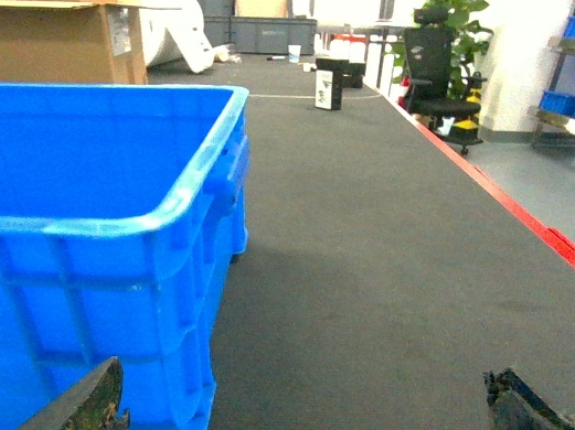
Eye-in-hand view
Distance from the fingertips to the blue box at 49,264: 14 cm.
